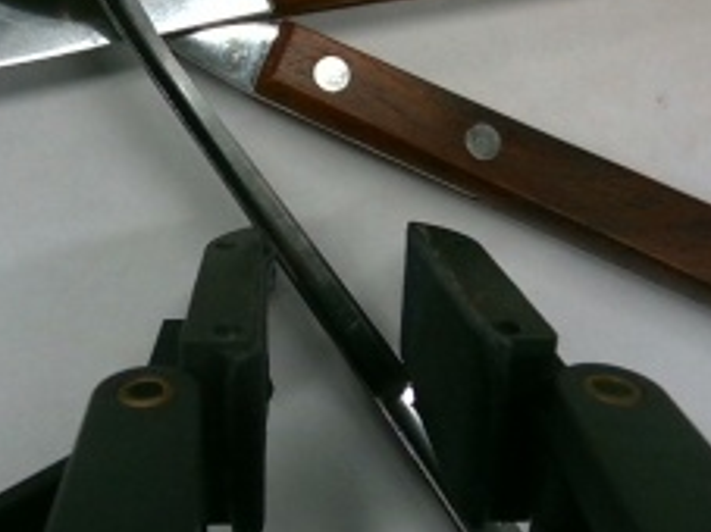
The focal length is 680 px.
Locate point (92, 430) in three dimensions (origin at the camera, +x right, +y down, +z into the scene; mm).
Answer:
(-23, 15, 59)

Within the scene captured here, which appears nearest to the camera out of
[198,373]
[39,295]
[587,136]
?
[198,373]

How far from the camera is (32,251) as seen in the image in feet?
0.331

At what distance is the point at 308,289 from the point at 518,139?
0.046m

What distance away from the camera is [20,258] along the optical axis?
10.0 centimetres

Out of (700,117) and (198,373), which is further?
(700,117)

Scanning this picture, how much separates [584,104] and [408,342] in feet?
0.191

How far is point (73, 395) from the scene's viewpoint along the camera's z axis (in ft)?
0.332

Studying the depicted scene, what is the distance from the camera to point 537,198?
0.368 ft

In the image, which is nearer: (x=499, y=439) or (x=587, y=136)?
(x=499, y=439)

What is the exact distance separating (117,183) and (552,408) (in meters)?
0.072

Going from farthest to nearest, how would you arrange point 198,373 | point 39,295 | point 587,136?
point 587,136
point 39,295
point 198,373

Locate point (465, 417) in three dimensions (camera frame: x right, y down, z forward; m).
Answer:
(0.012, 0.017, 0.078)

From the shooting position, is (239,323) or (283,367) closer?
(239,323)

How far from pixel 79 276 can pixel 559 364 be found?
0.071m

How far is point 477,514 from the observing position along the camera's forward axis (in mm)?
78

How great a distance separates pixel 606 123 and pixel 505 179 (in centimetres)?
3.0

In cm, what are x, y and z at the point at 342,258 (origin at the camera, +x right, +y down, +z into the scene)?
(-0.2, -0.1, 11.4)

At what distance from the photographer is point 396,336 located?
11.5 centimetres

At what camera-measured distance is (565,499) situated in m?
0.069

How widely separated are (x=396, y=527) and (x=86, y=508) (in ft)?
0.235

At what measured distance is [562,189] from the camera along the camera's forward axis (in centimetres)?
11.3

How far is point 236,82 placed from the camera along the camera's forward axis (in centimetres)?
10.5
